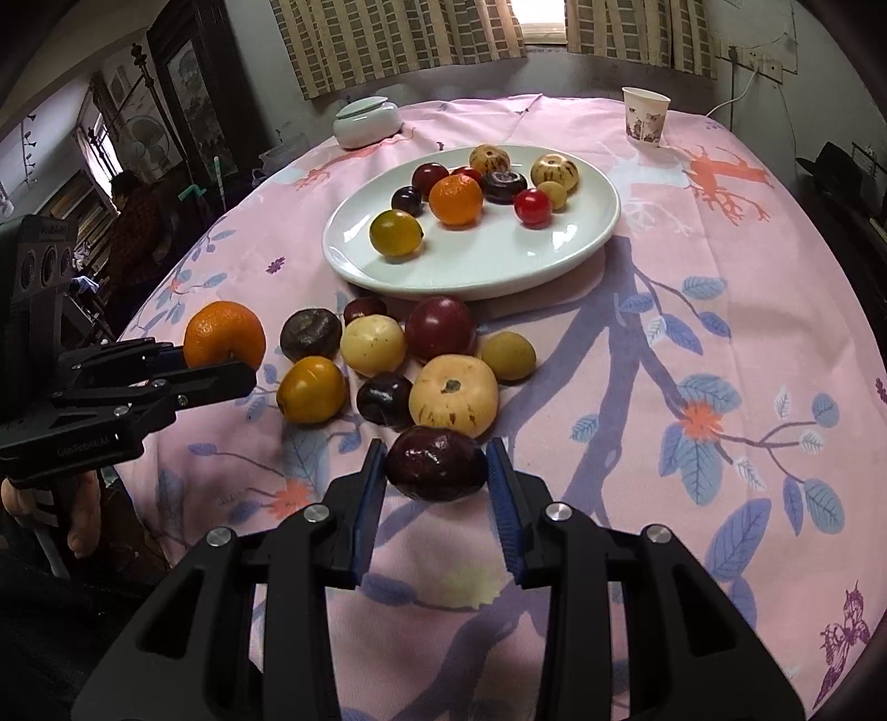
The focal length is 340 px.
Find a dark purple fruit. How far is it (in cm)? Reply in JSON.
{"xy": [429, 464], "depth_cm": 10.6}
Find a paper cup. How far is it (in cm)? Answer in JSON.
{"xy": [645, 106], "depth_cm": 29.5}
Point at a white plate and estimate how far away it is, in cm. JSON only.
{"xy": [491, 259], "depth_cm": 24.4}
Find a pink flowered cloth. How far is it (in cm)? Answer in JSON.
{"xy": [703, 389], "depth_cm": 14.8}
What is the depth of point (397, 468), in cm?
11.2
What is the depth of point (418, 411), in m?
0.160
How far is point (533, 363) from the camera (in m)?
0.177
